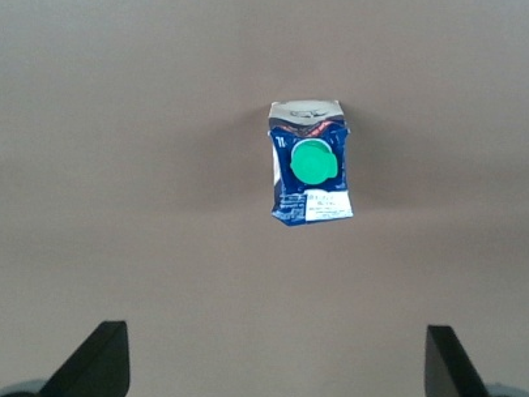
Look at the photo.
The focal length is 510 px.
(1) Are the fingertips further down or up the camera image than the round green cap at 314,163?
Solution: down
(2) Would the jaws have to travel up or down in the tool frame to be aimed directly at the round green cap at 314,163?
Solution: up
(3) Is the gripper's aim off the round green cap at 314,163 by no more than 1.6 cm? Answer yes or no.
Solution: no
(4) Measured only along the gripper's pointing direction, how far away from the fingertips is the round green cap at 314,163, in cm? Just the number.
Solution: 21.9
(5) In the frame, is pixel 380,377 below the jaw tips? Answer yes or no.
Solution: yes
